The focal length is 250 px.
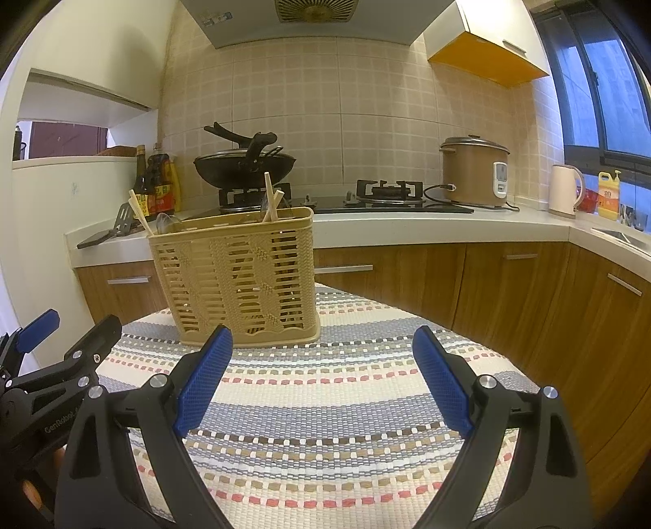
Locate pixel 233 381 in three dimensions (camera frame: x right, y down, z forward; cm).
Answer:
(-9.3, 11.9, 22.5)

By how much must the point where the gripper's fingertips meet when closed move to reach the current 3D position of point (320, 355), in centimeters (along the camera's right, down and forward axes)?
(-0.5, 6.3, 13.2)

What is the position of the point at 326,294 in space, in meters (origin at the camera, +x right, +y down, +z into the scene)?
(0.003, 0.045, 0.391)

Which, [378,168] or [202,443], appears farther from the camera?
[378,168]

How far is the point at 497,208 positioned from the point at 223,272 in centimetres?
81.8

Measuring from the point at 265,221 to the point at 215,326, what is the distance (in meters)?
0.14

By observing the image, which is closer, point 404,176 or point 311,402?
point 311,402

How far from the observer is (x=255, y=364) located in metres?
0.25

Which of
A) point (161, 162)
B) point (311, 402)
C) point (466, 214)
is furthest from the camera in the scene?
point (161, 162)

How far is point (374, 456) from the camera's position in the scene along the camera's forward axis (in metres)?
0.15

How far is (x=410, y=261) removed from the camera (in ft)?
1.60

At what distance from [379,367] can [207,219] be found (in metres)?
0.26

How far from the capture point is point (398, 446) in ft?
0.49

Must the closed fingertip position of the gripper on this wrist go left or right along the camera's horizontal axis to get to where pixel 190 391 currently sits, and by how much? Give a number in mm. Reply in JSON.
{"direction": "left", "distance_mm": 44}

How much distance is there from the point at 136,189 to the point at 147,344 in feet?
2.11

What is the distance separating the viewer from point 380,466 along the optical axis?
0.14m

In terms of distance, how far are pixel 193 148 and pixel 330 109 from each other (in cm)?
60.0

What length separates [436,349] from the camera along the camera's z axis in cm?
8.8

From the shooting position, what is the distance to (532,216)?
1.900 feet

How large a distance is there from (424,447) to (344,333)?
0.17m

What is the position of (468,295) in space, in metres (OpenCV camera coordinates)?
(0.352, 0.074, 0.537)

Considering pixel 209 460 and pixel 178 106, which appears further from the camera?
pixel 178 106

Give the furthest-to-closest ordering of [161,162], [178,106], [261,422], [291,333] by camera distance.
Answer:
1. [178,106]
2. [161,162]
3. [291,333]
4. [261,422]

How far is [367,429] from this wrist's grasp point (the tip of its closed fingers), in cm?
11.1

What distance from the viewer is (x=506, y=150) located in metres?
0.64

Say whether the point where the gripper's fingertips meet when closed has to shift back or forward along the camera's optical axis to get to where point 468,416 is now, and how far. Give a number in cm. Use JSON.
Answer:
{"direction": "back", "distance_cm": 7.3}

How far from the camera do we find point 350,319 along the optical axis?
322mm
